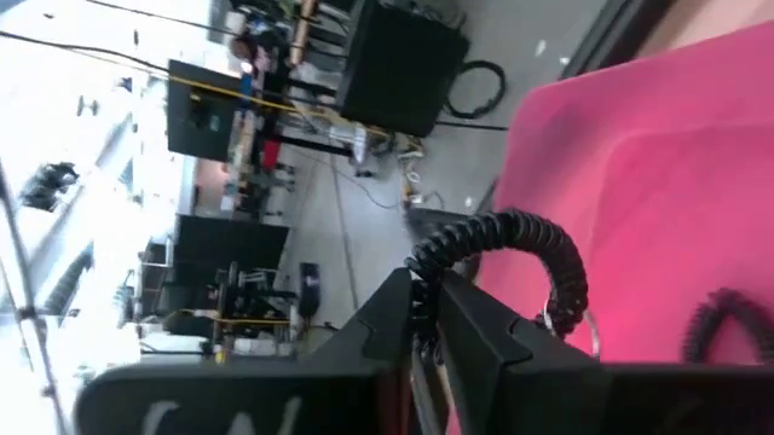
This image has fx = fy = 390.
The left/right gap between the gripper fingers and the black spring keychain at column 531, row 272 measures 77 mm to the right.
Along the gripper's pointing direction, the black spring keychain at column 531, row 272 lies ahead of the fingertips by 120 mm.
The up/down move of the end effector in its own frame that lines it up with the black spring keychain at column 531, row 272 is 57 mm down.
